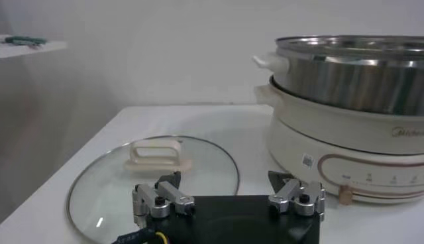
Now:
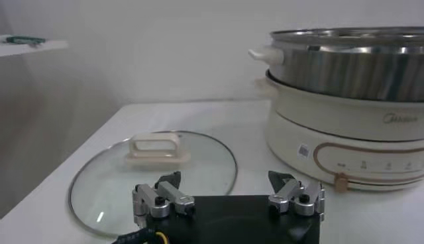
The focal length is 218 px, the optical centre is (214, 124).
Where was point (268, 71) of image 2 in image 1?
[272, 78]
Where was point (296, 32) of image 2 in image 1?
[301, 39]
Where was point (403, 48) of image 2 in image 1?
[411, 62]
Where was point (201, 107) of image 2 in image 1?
[202, 111]
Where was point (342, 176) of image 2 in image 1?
[346, 188]
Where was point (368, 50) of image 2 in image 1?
[374, 62]
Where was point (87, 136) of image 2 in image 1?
[85, 137]
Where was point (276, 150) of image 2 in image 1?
[279, 158]
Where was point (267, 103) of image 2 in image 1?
[270, 108]
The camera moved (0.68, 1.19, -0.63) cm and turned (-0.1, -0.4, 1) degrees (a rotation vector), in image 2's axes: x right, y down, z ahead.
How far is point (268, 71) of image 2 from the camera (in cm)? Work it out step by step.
In image 1: (272, 78)
Lens distortion: small
Corrected for the turn = (272, 78) rotated by (0.1, 0.4, -1) degrees = (273, 76)
Shift in x = 273 - 268 = 5 px, too small to triangulate
Depth ≈ 39.9 cm
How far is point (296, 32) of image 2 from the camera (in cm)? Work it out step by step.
In image 1: (301, 39)
Lens distortion: small
Corrected for the turn = (301, 39) rotated by (0.1, 0.4, -1) degrees = (301, 37)
Shift in x = 301 - 296 = 5 px, too small to triangulate
Depth ≈ 45.3 cm
